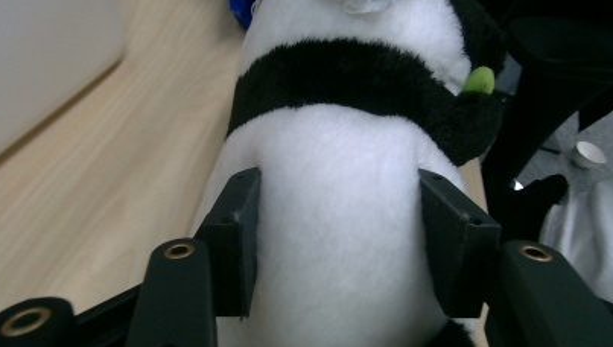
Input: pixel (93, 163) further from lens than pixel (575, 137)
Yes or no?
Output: no
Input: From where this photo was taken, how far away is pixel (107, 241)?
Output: around 19.4 centimeters
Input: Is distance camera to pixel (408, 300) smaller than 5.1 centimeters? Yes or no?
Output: no
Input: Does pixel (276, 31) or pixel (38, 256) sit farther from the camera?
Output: pixel (38, 256)
